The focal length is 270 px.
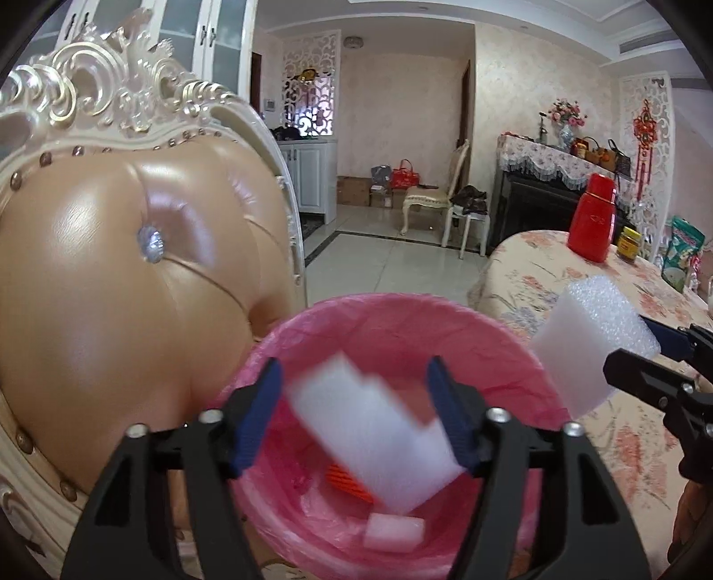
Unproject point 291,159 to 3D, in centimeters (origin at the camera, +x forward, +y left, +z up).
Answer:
(277.6, 72.5, 150.5)

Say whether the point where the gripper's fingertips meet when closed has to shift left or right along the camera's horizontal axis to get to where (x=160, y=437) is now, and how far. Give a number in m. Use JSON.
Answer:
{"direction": "left", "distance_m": 0.061}

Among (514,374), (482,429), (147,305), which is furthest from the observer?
(514,374)

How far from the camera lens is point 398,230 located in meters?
2.99

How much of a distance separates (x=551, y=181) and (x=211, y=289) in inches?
105.61

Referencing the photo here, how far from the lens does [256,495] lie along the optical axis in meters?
0.10

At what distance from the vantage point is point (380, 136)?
3.52m

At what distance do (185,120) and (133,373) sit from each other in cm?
26.1

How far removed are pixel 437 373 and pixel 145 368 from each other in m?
0.14

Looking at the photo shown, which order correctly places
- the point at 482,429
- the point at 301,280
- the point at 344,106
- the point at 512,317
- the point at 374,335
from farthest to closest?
the point at 344,106 > the point at 301,280 > the point at 512,317 > the point at 374,335 > the point at 482,429

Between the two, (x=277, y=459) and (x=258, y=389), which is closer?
(x=258, y=389)

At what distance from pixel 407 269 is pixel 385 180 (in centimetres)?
211.5

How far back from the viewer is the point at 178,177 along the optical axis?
16.0 centimetres

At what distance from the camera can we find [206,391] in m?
0.15

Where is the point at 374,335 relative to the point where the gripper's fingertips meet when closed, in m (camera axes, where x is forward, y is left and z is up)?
(0.135, -0.019, -0.006)

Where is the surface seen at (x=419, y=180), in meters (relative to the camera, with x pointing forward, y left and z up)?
(3.680, -0.927, 1.643)

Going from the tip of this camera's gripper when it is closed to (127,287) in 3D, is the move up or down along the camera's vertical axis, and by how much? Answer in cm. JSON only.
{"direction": "up", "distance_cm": 3.8}

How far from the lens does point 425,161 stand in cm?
352.2

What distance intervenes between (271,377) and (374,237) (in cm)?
273.6

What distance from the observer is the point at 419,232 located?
2.98 meters

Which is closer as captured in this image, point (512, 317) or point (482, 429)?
point (482, 429)

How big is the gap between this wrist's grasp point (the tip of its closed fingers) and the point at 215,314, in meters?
0.11

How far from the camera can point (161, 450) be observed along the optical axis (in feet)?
0.18

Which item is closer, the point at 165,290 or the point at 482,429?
the point at 482,429

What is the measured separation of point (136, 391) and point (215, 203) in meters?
0.16

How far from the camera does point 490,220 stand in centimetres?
236.8

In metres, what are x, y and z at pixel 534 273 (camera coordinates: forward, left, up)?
(0.424, -0.325, 0.038)
